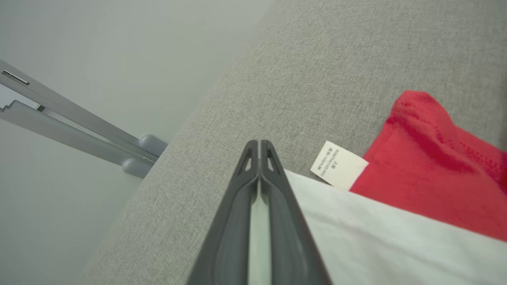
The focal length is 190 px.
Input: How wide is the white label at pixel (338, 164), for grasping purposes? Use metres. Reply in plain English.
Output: Edge to edge, the white label at pixel (338, 164) spans 0.031 metres.
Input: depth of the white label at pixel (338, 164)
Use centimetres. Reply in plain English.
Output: The white label at pixel (338, 164) lies at roughly 13.8 centimetres from the camera.
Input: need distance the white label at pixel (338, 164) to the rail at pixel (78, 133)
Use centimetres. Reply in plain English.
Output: A string stretched from the white label at pixel (338, 164) to the rail at pixel (78, 133) would measure 49.2 centimetres.
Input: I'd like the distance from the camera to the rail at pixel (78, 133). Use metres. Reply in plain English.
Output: The distance from the camera to the rail at pixel (78, 133) is 0.389 metres.
